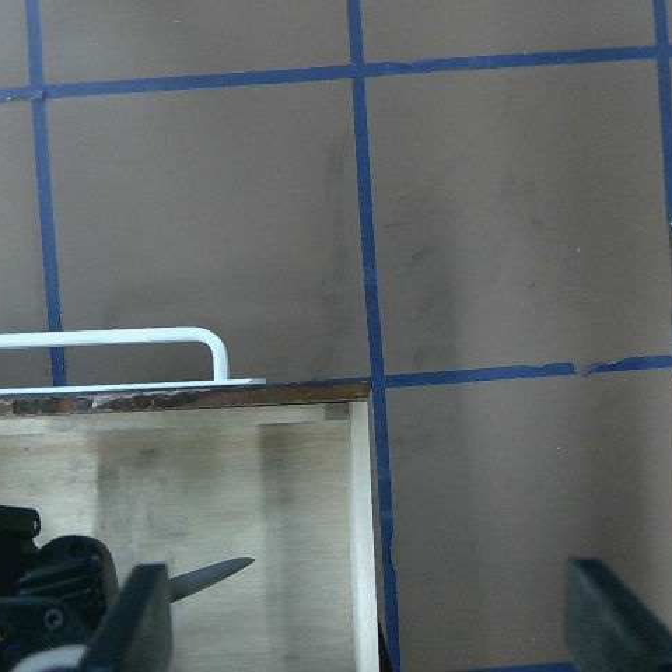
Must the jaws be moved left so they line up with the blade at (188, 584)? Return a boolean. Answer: true
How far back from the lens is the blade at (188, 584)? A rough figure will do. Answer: 36 cm
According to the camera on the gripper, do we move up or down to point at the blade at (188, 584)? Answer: down
